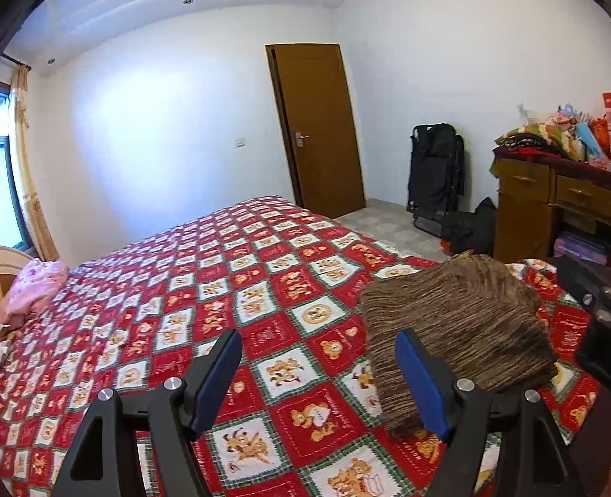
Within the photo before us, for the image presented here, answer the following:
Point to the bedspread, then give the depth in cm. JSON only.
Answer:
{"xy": [215, 294], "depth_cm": 56.1}

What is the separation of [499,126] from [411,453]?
172.0 centimetres

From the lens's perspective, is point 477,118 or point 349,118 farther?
point 349,118

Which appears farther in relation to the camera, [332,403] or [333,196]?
[333,196]

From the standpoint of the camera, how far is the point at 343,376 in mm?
283

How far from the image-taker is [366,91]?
2.140 m

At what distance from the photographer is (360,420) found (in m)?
0.221

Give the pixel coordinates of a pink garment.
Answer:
(32, 285)

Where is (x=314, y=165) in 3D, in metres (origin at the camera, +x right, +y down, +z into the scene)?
(0.079, -0.808, 2.398)

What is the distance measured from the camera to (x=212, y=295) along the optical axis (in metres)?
0.560

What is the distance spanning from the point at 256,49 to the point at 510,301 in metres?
2.674

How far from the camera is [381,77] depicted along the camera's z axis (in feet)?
6.200

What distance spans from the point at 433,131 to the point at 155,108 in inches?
89.07

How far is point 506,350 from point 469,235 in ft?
4.533

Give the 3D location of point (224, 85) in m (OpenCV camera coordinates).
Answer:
(-0.744, -1.471, 1.882)

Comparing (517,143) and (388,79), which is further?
(388,79)

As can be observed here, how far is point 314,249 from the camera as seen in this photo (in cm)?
67.2

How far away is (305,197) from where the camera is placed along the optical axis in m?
2.457

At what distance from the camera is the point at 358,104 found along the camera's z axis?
233.7 cm
